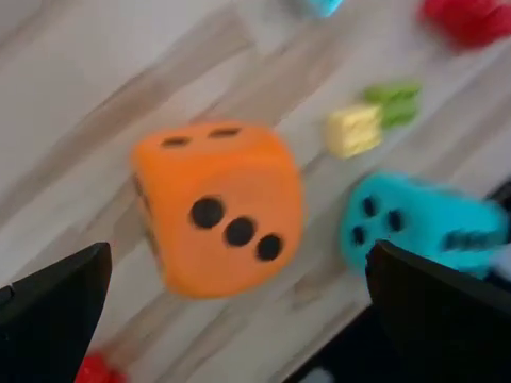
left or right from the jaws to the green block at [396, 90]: right
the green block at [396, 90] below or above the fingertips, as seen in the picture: above
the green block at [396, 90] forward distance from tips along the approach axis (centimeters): 16.1
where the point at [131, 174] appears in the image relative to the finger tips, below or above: above
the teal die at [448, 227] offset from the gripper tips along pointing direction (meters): 0.111
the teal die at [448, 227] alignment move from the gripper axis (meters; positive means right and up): 0.151, -0.043
